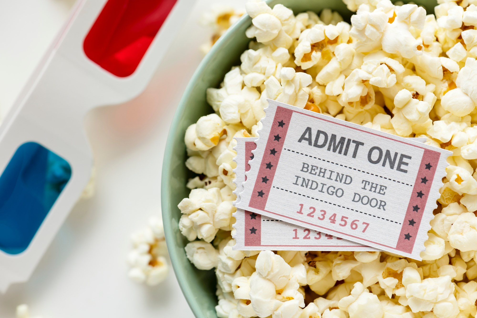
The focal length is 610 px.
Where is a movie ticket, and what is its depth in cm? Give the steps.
Location: (344, 180)
Edges: (253, 153), (434, 205)
Apparent size = √((434 - 253)² + (205 - 153)²) = 188 px
True size ≈ 6.0 cm
Distance = focal length × true size / apparent size = 610 × 6.0 / 188 = 19.5 cm
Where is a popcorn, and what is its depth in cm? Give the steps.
Location: (148, 254)
Edges: (146, 283), (152, 217)
Apparent size = √((152 - 146)² + (283 - 217)²) = 66 px
True size ≈ 2.8 cm
Distance = focal length × true size / apparent size = 610 × 2.8 / 66 = 25.9 cm
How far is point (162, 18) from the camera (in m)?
0.258
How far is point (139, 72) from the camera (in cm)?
24.9
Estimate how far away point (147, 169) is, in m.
0.269
